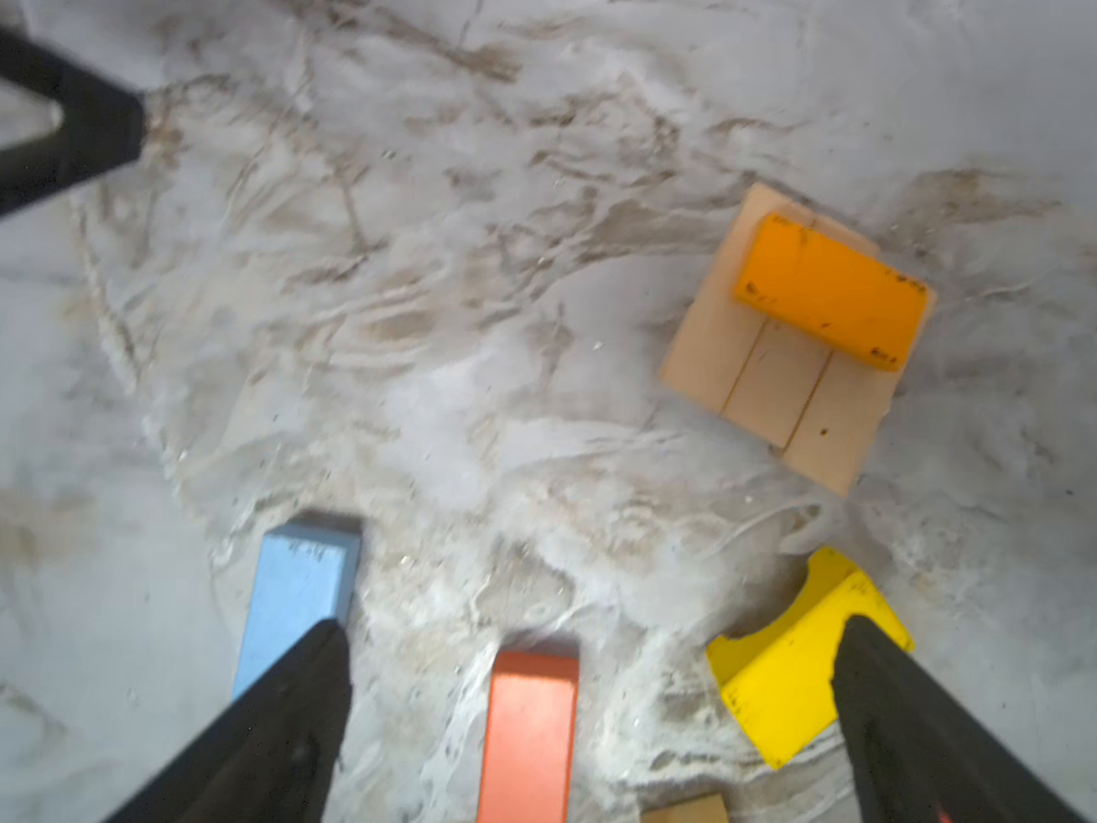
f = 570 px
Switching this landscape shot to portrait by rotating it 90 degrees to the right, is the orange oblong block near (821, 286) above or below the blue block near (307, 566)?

Below

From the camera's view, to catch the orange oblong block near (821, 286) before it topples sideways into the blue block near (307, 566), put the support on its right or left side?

Left

